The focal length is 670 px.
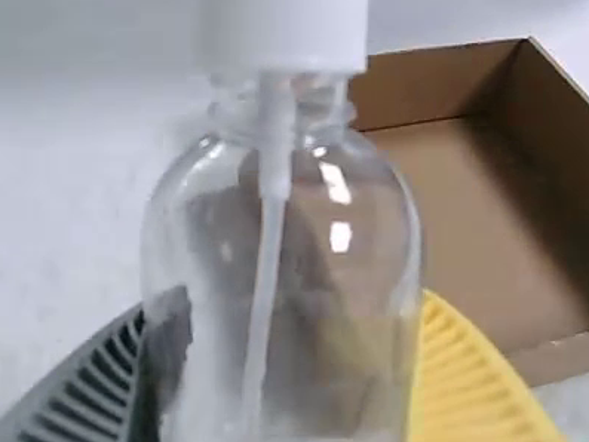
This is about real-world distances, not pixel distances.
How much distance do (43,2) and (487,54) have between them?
10.19 inches

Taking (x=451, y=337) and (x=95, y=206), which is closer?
(x=451, y=337)

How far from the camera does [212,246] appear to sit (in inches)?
4.69

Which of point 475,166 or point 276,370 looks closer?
point 276,370

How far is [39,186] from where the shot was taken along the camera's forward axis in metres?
0.307

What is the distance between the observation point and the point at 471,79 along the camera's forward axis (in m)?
0.344

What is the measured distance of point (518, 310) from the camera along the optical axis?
29.2 centimetres

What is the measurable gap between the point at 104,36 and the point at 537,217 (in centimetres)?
25.5

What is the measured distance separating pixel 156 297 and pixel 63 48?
28.4 cm

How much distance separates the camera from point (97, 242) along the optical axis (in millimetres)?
292

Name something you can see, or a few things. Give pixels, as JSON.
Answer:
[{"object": "clear bottle", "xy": [288, 220]}]

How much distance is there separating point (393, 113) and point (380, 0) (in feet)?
0.411

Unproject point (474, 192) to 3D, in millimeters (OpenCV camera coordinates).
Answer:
(88, -14, 334)

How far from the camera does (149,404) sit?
129 millimetres

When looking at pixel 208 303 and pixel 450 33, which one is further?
pixel 450 33

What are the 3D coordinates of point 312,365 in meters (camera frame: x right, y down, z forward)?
(0.003, 0.025, 0.120)

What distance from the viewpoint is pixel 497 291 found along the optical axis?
297 millimetres

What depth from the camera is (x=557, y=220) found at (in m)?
0.326
